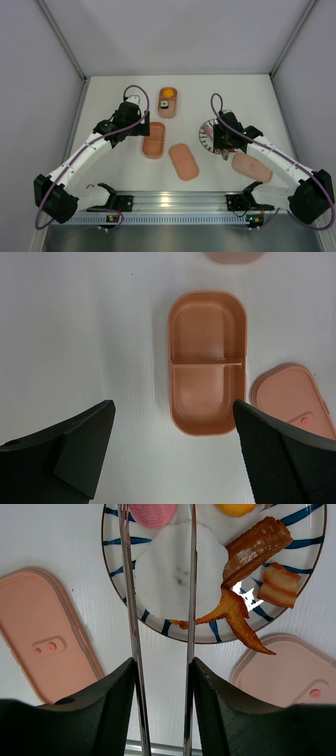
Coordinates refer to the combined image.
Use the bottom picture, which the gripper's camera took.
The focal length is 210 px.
Along the viewing direction, how far away is the golden-brown wing at (239, 617)? Use metres. A rough figure will do.

0.20 metres

how far sideways is the lids at (44, 648) from the tool tip
Use metres. A rough figure will do.

left by 0.15 metres

How far must the end effector move forward until its tips are level with the lids at (44, 648)? Use metres. A rough figure will do.

0.07 metres

How much distance separates the camera from the pink disc at (153, 513)? Use metres. A rough figure will do.

0.19 metres

Horizontal alignment with the brown-and-tan layered chunk at (276, 587) requires moving which way, left or right?

right

